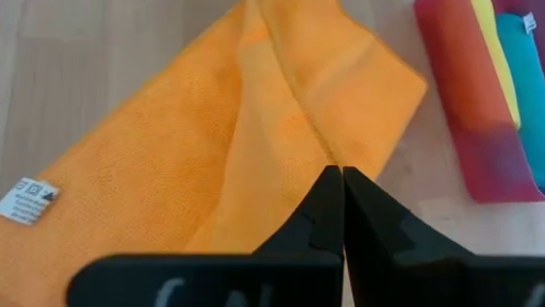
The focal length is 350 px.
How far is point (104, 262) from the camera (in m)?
0.035
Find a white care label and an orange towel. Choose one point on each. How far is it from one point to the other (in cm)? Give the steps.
White care label: at (29, 197), depth: about 18.2 cm
Orange towel: at (286, 96), depth: about 21.9 cm
Gap across the image: about 14.7 cm
Depth gap = 21.9 - 18.2 = 3.7 cm
Total distance = sqrt(gap across the image^2 + depth gap^2) = sqrt(14.7^2 + 3.7^2) = 15.2 cm
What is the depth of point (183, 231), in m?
0.209
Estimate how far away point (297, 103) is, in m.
0.218
